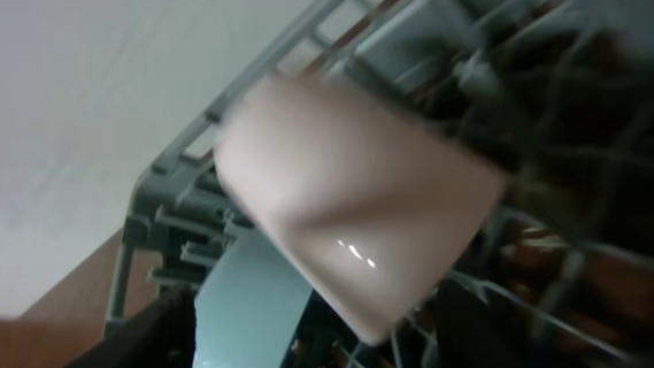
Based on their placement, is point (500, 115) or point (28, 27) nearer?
point (500, 115)

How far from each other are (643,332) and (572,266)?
32mm

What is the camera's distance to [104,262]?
653mm

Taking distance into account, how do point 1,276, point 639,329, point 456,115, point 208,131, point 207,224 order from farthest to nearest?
point 1,276, point 207,224, point 208,131, point 456,115, point 639,329

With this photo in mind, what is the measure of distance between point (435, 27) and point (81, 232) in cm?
67.7

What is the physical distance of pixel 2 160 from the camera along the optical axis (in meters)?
0.47

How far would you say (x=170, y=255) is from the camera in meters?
0.36

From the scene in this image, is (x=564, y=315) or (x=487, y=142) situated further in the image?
(x=487, y=142)

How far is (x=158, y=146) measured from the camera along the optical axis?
1.572ft

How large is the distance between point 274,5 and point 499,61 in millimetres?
209

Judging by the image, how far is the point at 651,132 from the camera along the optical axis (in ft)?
0.54

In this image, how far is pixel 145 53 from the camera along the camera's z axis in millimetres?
362

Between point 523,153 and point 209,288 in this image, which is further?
point 523,153

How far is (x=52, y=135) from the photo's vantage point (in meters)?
0.44

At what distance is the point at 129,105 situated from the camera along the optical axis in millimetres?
416

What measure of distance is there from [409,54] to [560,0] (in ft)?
0.30

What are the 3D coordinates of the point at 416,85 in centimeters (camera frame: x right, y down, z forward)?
(6.5, -7.1, 26.8)

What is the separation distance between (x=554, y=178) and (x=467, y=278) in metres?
0.07

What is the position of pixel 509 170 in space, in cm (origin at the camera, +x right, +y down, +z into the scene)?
(9.7, -0.7, 20.0)

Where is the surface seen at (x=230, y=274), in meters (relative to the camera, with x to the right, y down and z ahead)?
(-0.045, 0.042, 0.173)

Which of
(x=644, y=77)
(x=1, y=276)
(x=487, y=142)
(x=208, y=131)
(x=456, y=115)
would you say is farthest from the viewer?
(x=1, y=276)

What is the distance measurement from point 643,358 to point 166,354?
164mm

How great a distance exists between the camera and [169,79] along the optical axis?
392mm
